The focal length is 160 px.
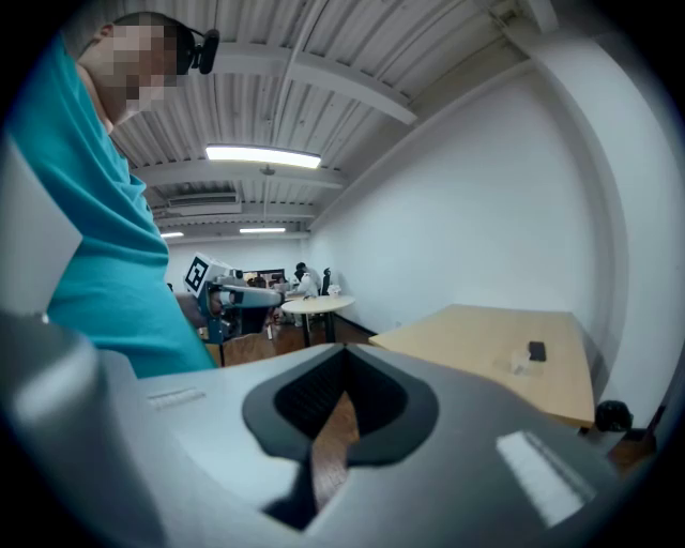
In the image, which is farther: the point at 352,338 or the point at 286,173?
the point at 352,338

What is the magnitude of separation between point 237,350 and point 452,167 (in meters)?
3.508

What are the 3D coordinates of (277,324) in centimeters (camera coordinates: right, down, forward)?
(-148.2, 124.6, 336.0)

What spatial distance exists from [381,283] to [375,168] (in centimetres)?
158.4

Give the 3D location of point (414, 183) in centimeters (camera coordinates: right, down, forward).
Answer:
(75.0, -90.9, 150.9)

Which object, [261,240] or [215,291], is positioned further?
[261,240]

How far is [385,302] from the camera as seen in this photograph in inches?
84.29

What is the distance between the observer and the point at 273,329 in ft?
10.189

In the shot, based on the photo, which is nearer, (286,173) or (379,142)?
(379,142)

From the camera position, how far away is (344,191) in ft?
8.669

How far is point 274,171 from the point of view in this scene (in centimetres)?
162.5

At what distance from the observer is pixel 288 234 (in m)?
4.809

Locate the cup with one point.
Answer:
[519,366]

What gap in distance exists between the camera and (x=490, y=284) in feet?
3.171

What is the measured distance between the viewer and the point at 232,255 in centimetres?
444.2

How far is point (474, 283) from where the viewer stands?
108.6 centimetres

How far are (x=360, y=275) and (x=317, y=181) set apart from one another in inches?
66.18

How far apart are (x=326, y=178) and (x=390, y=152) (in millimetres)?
1159
